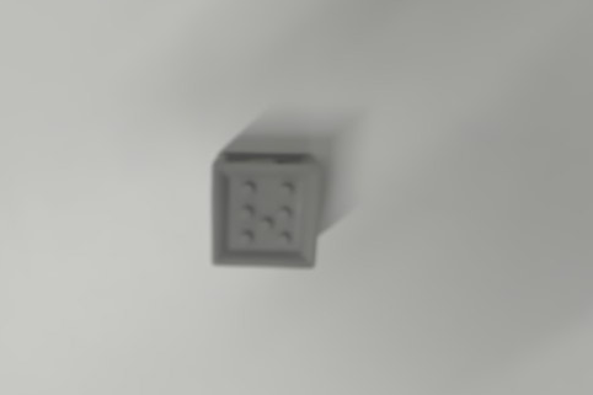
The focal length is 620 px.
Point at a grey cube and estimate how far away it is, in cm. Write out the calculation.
Pixel: (265, 193)
Endpoints: (213, 209), (320, 210)
Size in pixels = √((320 − 213)² + (210 − 209)²) = 107 px
Actual size ≈ 5.5 cm
Distance = focal length × actual size ÷ size in pixels = 620 × 5.5 ÷ 107 = 31.9 cm
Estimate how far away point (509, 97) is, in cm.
34.7
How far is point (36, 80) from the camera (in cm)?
34.6
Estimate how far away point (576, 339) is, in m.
0.390
